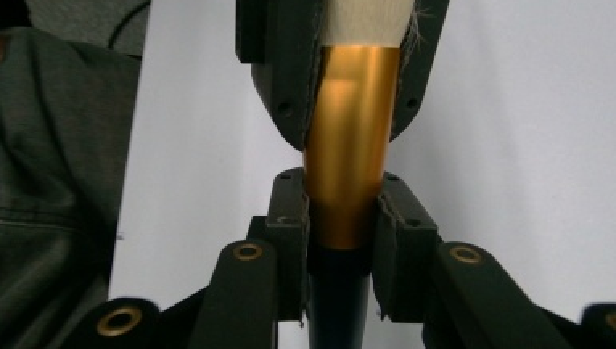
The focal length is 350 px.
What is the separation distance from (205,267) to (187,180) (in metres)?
0.044

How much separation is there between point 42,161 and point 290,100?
26.0cm

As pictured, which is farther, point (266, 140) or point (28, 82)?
point (28, 82)

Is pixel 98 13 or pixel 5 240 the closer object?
pixel 5 240

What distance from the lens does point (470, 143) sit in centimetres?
20.9

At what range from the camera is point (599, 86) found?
0.242 meters

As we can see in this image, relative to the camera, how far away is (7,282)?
0.220 m

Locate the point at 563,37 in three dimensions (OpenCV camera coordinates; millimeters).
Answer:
(184, -99, 253)

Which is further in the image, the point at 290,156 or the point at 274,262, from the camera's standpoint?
the point at 290,156

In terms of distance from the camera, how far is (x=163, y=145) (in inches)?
7.06

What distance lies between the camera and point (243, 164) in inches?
7.18

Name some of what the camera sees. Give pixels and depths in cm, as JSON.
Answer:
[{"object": "dark handle", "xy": [335, 316], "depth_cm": 9.1}, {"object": "ferrule", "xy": [351, 171], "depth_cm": 7.6}]

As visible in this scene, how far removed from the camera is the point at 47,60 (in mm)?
274

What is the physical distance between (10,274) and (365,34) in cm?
27.1

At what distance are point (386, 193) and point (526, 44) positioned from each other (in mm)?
232

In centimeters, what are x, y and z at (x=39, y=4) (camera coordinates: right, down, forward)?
(-73.2, -46.5, 92.3)

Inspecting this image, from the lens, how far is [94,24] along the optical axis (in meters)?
0.934

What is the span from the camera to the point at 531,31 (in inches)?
9.85
